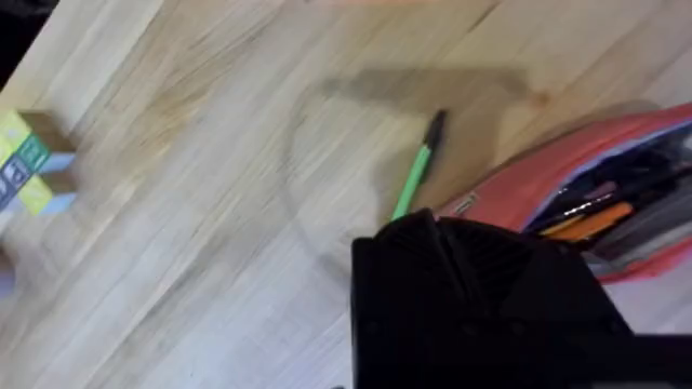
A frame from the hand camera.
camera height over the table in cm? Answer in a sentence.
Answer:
The lens's height over the table is 35.9 centimetres.
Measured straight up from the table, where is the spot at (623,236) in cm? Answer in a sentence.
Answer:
Relative to the table, the height of the spot at (623,236) is 5.1 centimetres.
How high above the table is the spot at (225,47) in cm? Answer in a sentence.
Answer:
Measured up from the table, the spot at (225,47) is at 0.0 centimetres.
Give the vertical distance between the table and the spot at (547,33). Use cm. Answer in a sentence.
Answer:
Measured up from the table, the spot at (547,33) is at 0.0 centimetres.
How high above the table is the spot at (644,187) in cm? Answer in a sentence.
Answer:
Measured up from the table, the spot at (644,187) is at 3.9 centimetres.
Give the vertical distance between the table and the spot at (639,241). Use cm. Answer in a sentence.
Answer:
Relative to the table, the height of the spot at (639,241) is 6.6 centimetres.
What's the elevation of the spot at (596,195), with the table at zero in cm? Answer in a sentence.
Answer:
Measured up from the table, the spot at (596,195) is at 3.8 centimetres.
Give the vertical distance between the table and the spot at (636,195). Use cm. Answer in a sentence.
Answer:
The spot at (636,195) is 3.8 centimetres above the table.
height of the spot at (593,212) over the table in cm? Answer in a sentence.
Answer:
The spot at (593,212) is 3.2 centimetres above the table.
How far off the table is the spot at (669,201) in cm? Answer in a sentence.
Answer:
Relative to the table, the height of the spot at (669,201) is 4.8 centimetres.
